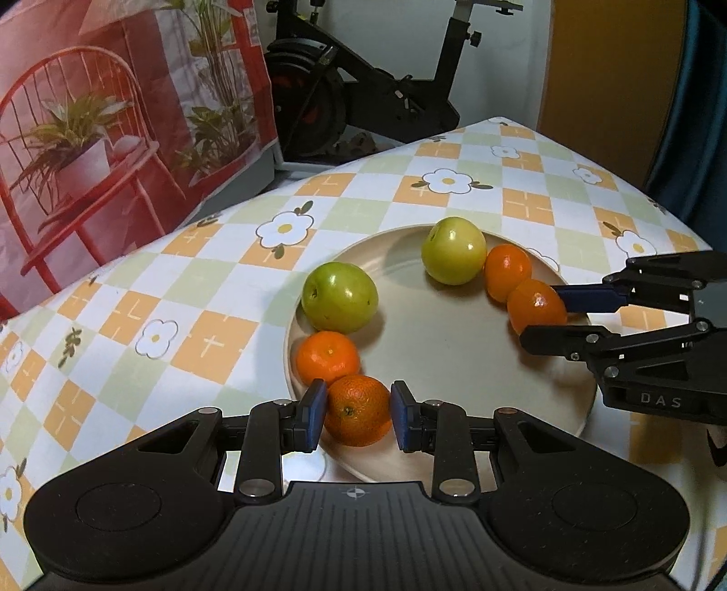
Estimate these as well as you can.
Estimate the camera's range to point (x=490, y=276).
About 8.6in
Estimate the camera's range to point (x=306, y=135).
About 46.9in
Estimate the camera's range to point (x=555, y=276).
About 8.3in
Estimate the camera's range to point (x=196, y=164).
About 32.7in
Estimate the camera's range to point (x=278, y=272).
About 11.0in
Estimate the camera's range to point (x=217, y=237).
About 12.7in
